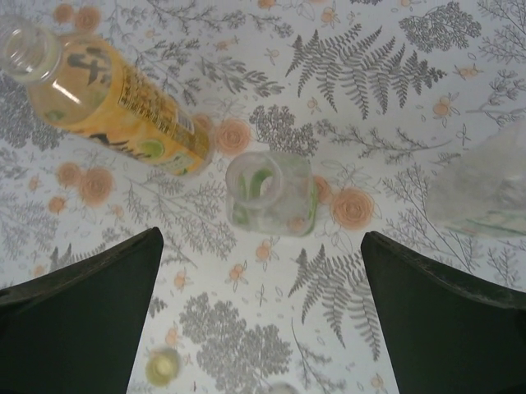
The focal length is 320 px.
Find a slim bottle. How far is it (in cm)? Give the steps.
Position in the image: (85, 90)
Endpoints: (84, 136), (118, 52)
Size in pixels = sqrt((118 - 84)**2 + (136 - 52)**2) = 91 px
True size ~ 5.7 cm
Distance from the camera = focal length * true size / size in pixels = 320 * 5.7 / 91 = 20.0 cm
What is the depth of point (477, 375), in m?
0.071
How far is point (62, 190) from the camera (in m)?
0.387
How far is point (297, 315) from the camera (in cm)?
31.2
